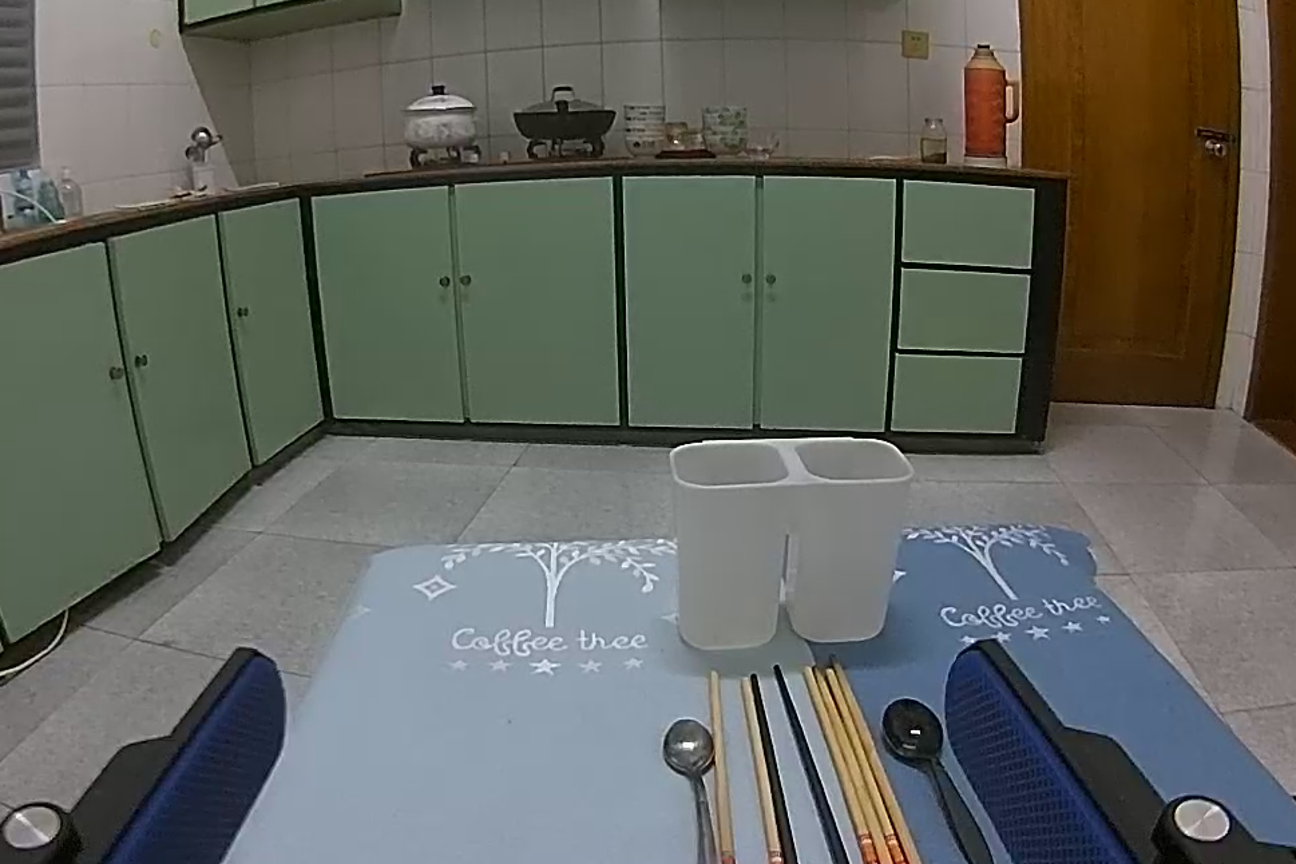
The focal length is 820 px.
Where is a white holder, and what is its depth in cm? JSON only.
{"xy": [791, 542], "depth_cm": 50.7}
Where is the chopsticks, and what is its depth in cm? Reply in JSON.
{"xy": [817, 829], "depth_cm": 36.6}
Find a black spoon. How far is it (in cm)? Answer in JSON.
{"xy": [938, 783], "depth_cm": 38.3}
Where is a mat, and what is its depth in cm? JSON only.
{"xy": [483, 843], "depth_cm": 36.7}
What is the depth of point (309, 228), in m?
2.283
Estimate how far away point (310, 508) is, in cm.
196.7
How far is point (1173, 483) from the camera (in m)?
1.873
